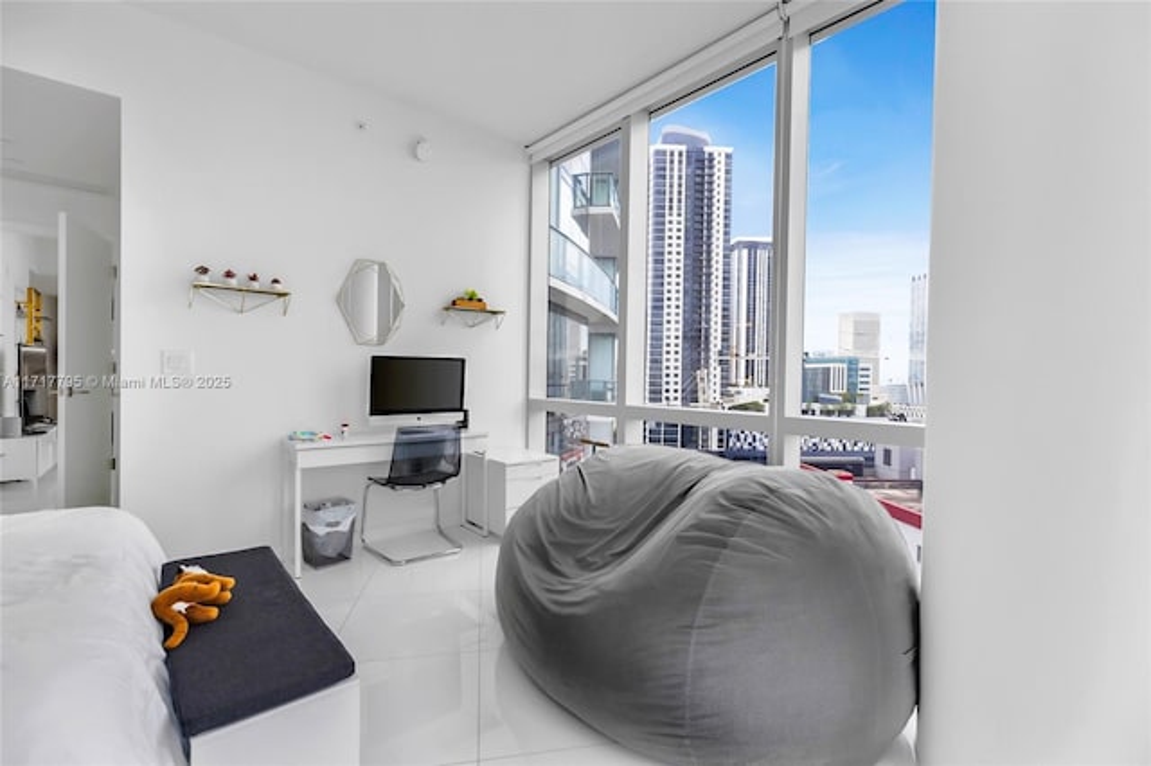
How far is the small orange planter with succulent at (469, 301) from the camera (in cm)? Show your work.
Edge pixels: (450, 303), (487, 305)
True size ≈ 27.7 cm
Size in the image = sqrt((487 - 450)^2 + (305 - 303)^2) = 37 px
Focal length ≈ 540 px
Depth = focal length * true size / size in the image = 540 * 27.7 / 37 = 404.3 cm
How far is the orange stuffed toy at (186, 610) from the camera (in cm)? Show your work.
Edge pixels: (232, 577), (163, 648)
True size ≈ 27.0 cm
Size in the image = sqrt((232 - 163)^2 + (648 - 577)^2) = 99 px
Depth = focal length * true size / size in the image = 540 * 27.0 / 99 = 147.3 cm
